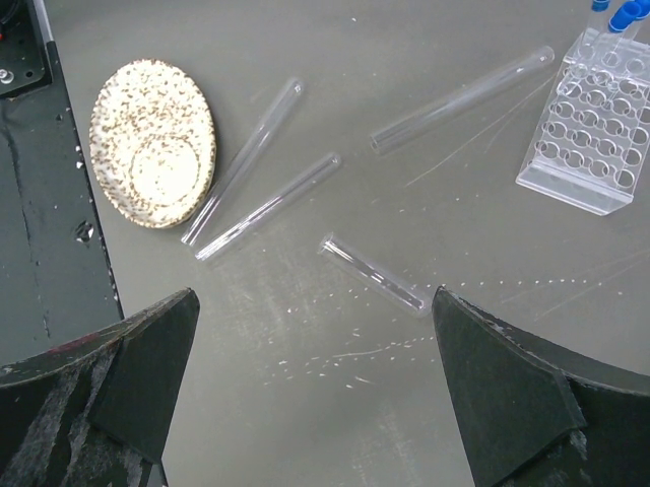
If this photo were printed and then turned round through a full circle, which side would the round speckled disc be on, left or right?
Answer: left
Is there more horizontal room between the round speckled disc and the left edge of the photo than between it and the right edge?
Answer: no
